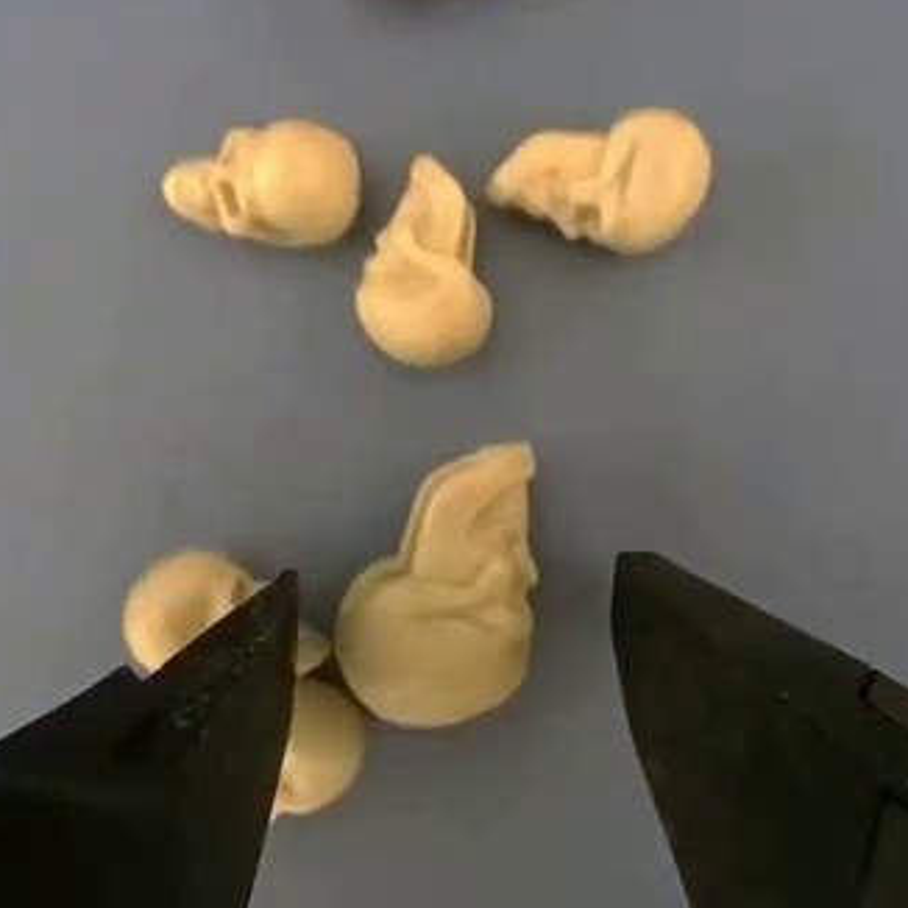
Query: What's the camera's distance to the cream skull @ column 271, row 193?
Result: 10.8 centimeters
Query: Set the gripper width for the cream skull @ column 271, row 193: how wide is it?
Result: 1.3 centimeters
Query: So how long's the cream skull @ column 271, row 193?
Result: 2.6 centimeters
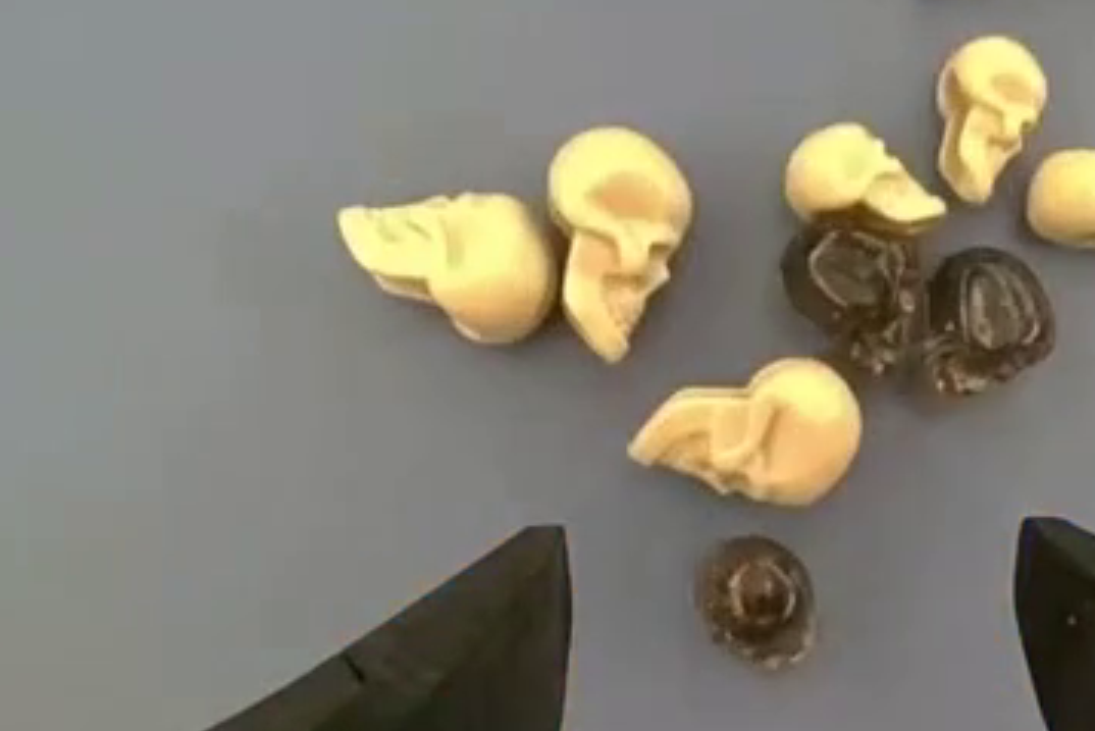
Query: What's the camera's distance to the cream skull @ column 622, row 200?
Result: 14.6 centimeters
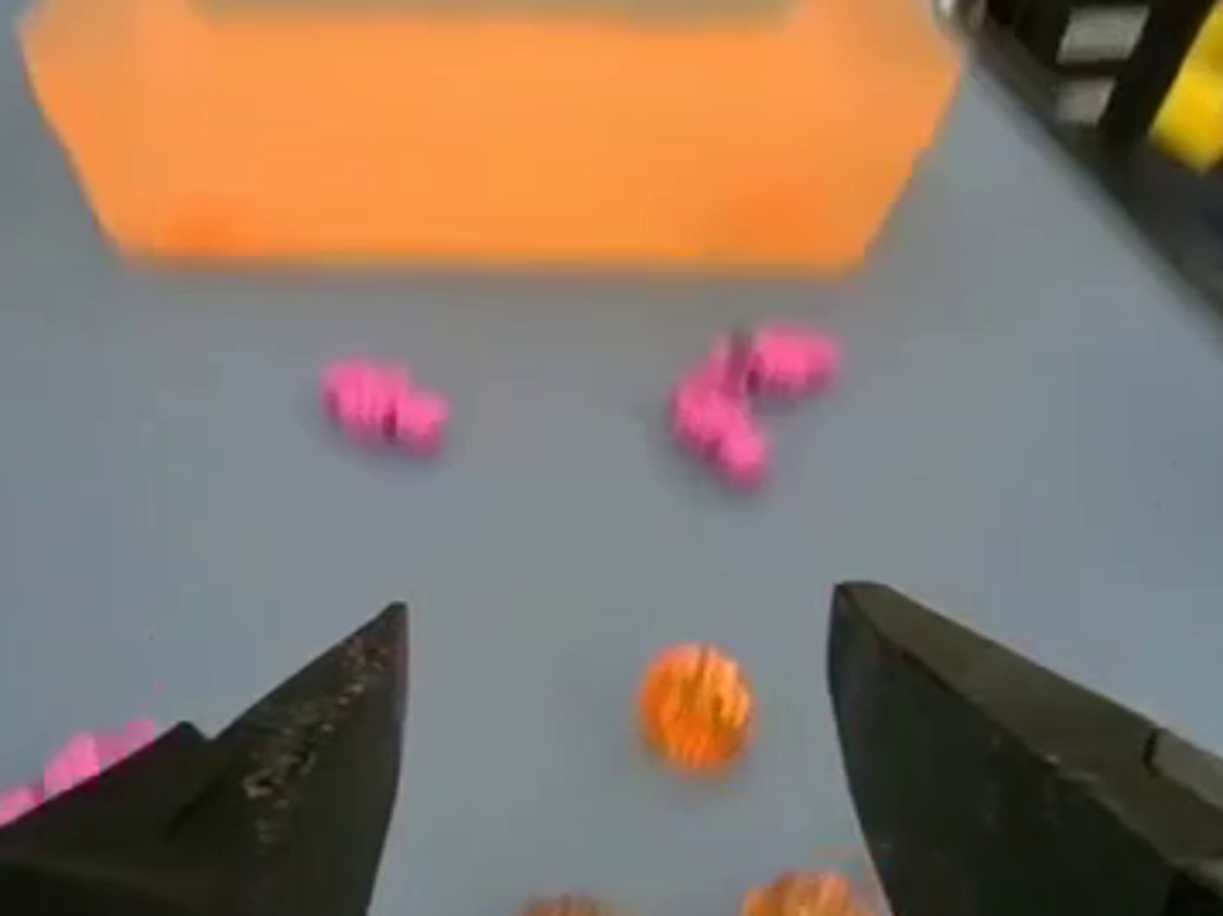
Query: What's the camera's distance to the orange pumpkin bead @ column 698, row 702?
Result: 21.8 centimeters
